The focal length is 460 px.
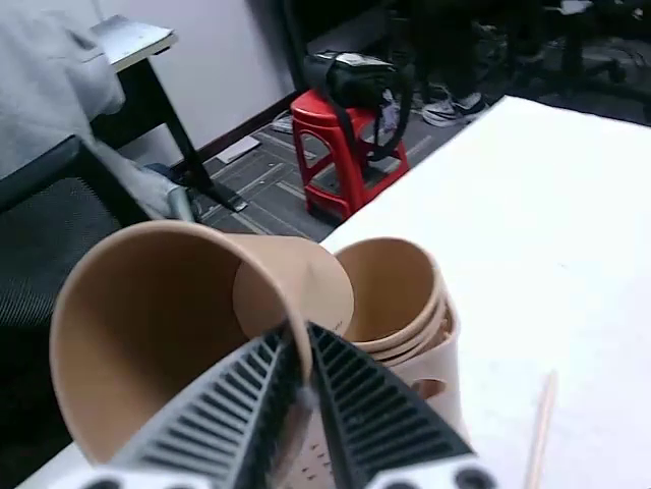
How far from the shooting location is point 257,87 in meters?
2.03

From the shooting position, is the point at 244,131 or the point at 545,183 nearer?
the point at 545,183

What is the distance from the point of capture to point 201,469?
7.9 centimetres

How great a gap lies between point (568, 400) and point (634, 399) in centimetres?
4.2

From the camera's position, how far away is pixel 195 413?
0.09 meters

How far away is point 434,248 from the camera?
0.42m

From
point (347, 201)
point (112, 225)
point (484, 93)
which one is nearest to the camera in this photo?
point (112, 225)

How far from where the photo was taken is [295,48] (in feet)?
6.01

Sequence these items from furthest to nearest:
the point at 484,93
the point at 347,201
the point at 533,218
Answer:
the point at 484,93 → the point at 347,201 → the point at 533,218

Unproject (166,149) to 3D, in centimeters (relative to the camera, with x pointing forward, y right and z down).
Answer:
(172.8, -55.6, -33.4)

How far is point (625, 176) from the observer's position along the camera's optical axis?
429mm

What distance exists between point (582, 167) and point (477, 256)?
146 millimetres

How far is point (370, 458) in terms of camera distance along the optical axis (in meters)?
0.08

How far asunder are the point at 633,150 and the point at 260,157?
1.49 metres

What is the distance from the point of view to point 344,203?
4.393 ft

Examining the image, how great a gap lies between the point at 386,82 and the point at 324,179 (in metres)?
0.45

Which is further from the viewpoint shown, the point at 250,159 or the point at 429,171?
the point at 250,159

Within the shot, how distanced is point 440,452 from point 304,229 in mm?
1435

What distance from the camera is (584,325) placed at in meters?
0.35

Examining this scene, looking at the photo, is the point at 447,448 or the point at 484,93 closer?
the point at 447,448

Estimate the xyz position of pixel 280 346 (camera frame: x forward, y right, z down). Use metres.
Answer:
(0.111, -0.008, 0.026)

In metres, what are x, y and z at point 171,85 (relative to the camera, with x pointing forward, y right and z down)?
(1.811, -0.562, -0.599)

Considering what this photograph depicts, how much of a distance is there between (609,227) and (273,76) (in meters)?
1.85
